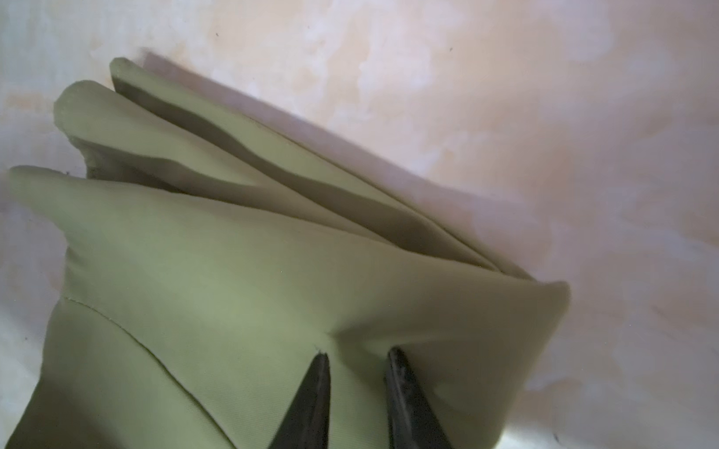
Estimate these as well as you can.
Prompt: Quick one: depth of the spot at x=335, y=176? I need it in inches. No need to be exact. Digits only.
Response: 4

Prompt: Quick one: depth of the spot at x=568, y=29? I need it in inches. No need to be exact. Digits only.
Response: 3

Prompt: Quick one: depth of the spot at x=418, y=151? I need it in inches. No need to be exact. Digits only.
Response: 4

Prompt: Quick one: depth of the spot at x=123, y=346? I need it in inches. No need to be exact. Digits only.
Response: 6

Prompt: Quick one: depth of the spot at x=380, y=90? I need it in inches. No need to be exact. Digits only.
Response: 4

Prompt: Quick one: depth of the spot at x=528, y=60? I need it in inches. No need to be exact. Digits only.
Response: 4

